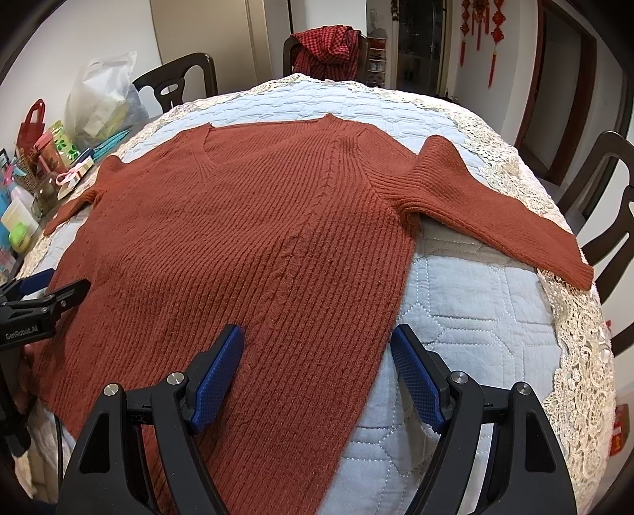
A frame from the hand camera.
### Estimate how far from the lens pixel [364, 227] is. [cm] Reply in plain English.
The camera sees pixel [364, 227] at a depth of 14.7 centimetres.

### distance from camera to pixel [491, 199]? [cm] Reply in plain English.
Looking through the camera, pixel [491, 199] is about 16.6 centimetres away.

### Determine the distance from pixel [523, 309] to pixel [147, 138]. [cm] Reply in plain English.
The distance separating pixel [523, 309] and pixel [147, 138] is roughly 60.0 centimetres.

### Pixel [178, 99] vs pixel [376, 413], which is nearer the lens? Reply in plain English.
Looking at pixel [178, 99] and pixel [376, 413], the camera sits closer to pixel [376, 413].

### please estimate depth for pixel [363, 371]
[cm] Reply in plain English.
The estimated depth of pixel [363, 371] from the camera is 10.0 centimetres.

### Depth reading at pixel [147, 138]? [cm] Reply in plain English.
The range from the camera to pixel [147, 138] is 35.3 centimetres.

